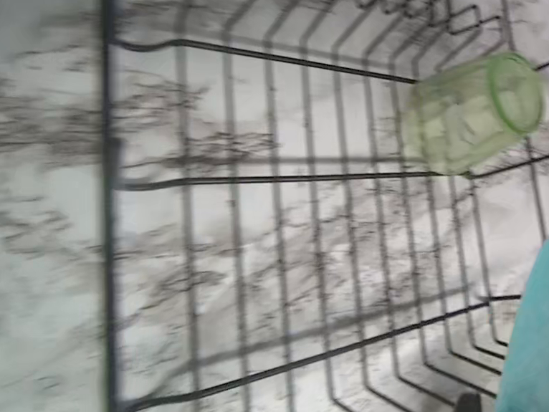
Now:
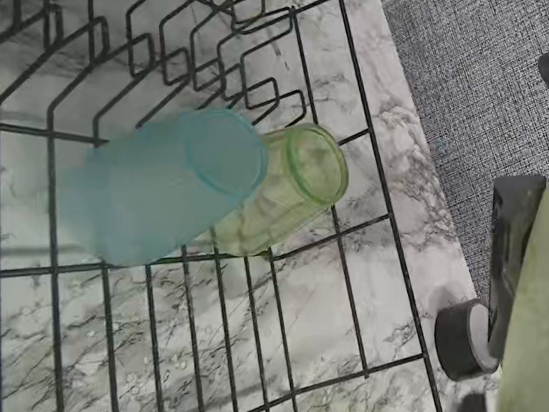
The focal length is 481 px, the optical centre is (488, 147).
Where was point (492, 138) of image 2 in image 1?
out of view
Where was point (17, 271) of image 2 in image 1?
[288, 177]
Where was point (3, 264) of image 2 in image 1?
[279, 169]
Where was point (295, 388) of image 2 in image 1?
[490, 296]
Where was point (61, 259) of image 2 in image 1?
[317, 168]
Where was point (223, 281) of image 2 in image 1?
[432, 194]
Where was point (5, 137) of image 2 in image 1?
[275, 65]
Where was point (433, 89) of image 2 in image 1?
out of view
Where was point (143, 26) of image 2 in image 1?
out of view
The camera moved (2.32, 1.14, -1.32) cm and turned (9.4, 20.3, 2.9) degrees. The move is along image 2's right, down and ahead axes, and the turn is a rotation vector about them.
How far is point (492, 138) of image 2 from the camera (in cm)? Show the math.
Same point in image 1: out of view, so can't triangulate
Depth by eye ≈ 83.6 cm
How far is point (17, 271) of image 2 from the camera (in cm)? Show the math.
Same point in image 1: (288, 177)
Lens distortion: small, but non-square pixels can throw off triangulation
Depth by eye ≈ 27.3 cm
